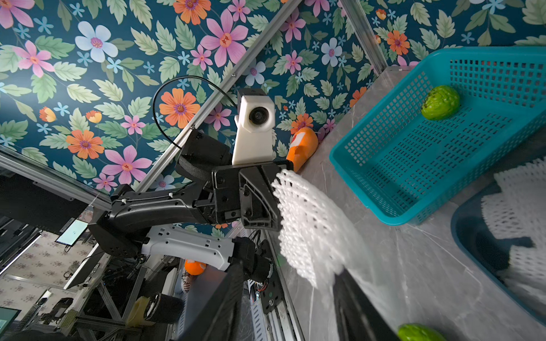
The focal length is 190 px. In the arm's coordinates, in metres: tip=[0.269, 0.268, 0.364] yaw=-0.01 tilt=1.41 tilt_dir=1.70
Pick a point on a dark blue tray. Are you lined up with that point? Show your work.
Dark blue tray: at (488, 250)
Spot straight below the gripper: below the image
Error right in the image ~ 0.125 m
Error up in the image ~ 0.114 m
Image right, in the arm's axes = (cos(yaw), sin(yaw)) = (cos(-0.01), sin(-0.01)) = (1.000, -0.010)
Image up, in the arm's axes = (-sin(yaw), cos(yaw)) = (0.010, 1.000)
Move = error right * image right + error up * image up = 0.125 * (1.000, -0.010) + 0.114 * (0.010, 1.000) = (0.126, 0.113) m
New position = tip + move = (0.269, 0.268) + (0.126, 0.113) = (0.395, 0.381) m
Distance to move = sqrt(0.126**2 + 0.113**2) = 0.169 m
Lined up (within 0.02 m)? 0.169 >= 0.02, so no
